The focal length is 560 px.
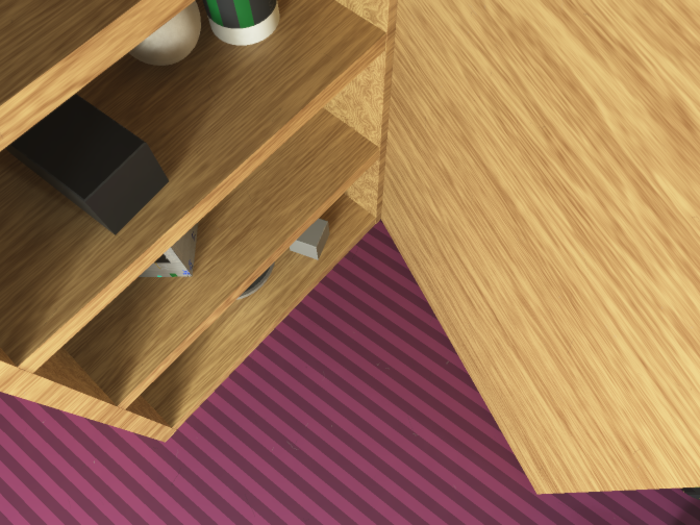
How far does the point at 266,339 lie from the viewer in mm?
605

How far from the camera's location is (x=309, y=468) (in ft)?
1.81

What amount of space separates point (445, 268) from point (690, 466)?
26.0cm

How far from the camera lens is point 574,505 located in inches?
21.14

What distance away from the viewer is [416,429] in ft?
1.86

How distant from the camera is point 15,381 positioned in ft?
1.00

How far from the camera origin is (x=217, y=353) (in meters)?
0.58

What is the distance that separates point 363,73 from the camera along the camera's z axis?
447 mm

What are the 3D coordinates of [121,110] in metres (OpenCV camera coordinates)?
(-0.153, -0.101, 0.368)

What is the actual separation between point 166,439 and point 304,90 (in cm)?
38.2

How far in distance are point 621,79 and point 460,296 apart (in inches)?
11.91

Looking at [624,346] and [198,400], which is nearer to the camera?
[624,346]

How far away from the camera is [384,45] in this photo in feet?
1.31

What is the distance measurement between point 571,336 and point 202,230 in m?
0.31

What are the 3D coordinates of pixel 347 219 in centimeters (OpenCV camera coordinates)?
(-0.3, -5.0, 64.3)

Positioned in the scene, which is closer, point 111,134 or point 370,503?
point 111,134

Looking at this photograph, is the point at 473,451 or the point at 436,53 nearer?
the point at 436,53
